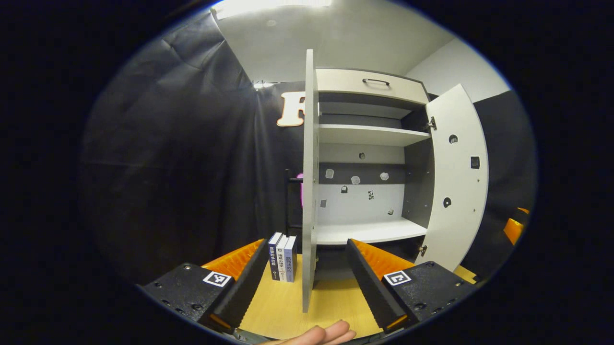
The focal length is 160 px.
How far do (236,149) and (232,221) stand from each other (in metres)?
0.419

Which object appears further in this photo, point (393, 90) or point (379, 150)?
point (379, 150)

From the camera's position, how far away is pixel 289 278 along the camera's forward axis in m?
0.563

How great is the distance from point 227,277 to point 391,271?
0.110 metres

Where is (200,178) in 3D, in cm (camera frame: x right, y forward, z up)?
(-39.8, 47.8, -1.9)

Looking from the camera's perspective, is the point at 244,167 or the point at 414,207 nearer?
the point at 414,207

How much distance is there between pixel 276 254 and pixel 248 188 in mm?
453

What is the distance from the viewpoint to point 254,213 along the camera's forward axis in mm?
869

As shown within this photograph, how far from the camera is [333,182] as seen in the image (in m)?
0.781

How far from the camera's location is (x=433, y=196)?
430 millimetres

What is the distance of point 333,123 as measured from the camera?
29.96 inches

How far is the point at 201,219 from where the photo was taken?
465 millimetres

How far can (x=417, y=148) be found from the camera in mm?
571

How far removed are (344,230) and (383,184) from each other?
13.77 inches

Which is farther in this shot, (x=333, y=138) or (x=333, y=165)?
(x=333, y=165)

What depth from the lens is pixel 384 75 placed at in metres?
0.449

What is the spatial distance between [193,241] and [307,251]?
0.464 meters

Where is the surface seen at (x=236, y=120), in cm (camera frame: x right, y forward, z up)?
(-36.1, 69.0, 31.7)

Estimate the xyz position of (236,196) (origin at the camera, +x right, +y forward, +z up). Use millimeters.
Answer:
(-364, 734, -132)

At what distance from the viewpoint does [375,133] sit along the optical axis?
0.515 meters

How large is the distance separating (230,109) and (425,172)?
3.114ft

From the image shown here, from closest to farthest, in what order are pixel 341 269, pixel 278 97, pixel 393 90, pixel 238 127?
pixel 393 90, pixel 341 269, pixel 238 127, pixel 278 97

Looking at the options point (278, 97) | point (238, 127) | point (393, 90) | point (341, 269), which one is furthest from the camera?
point (278, 97)
